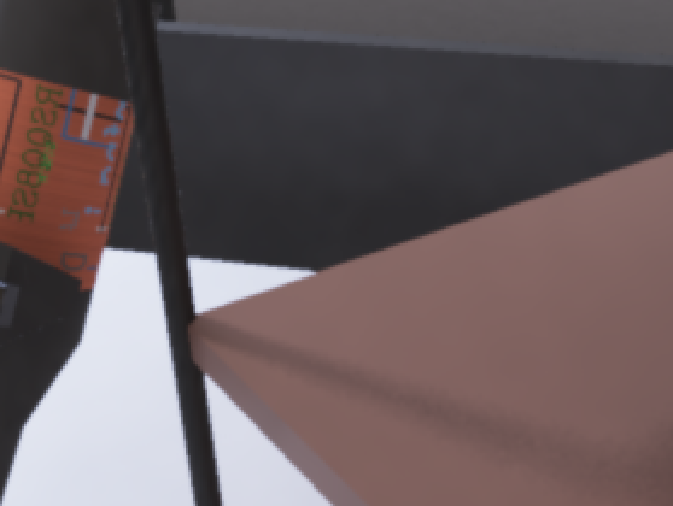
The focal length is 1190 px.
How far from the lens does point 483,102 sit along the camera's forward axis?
2.604ft

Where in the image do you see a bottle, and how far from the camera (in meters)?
[30, 201], 0.456 meters

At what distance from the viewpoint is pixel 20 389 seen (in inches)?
18.65

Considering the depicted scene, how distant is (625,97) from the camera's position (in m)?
0.759

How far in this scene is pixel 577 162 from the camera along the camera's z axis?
0.792m

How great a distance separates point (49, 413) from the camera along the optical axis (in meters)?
0.655

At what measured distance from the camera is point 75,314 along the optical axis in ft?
1.566

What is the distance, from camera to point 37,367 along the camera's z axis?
472 millimetres

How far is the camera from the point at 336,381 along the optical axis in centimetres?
30.4
